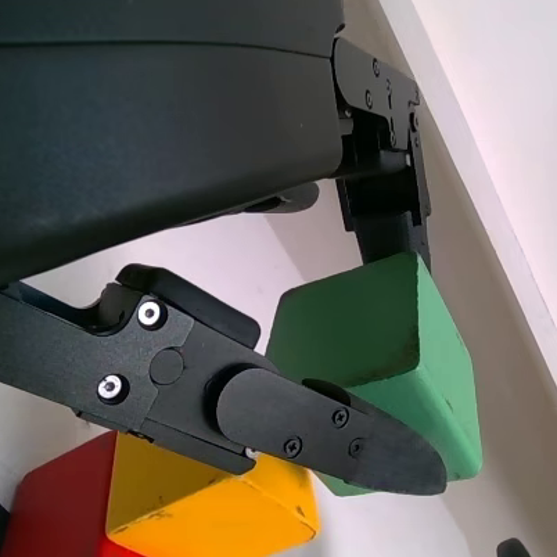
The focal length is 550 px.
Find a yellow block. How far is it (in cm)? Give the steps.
Pixel: (205, 521)
Edge pixels: (109, 499), (318, 530)
Apparent size = √((318 − 109)² + (530 − 499)²) = 211 px
True size ≈ 6.2 cm
Depth = focal length × true size ÷ apparent size = 550 × 6.2 ÷ 211 = 16.2 cm
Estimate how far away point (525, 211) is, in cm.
77.3
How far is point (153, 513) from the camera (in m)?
0.146
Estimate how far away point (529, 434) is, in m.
0.750
